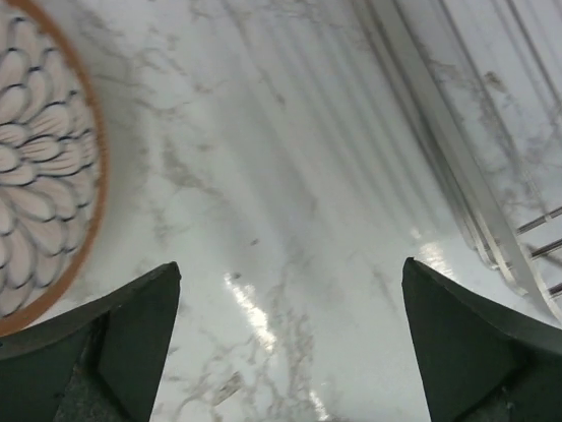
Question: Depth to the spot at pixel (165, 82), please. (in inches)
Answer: 9.2

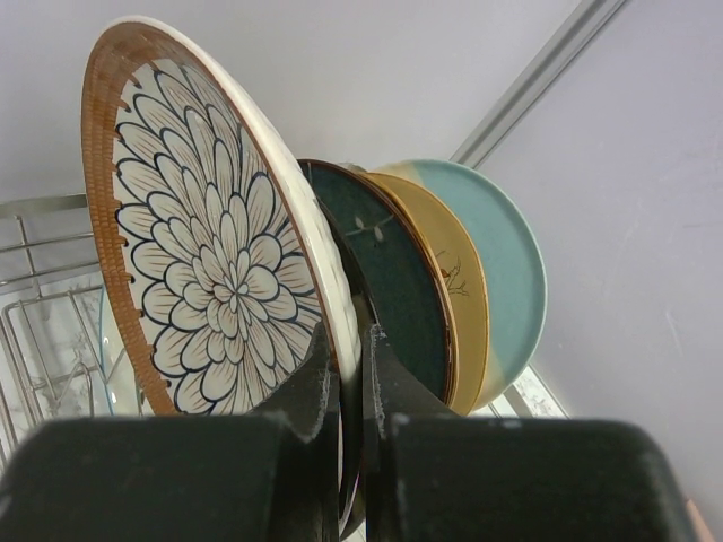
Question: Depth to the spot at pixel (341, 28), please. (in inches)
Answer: 11.4

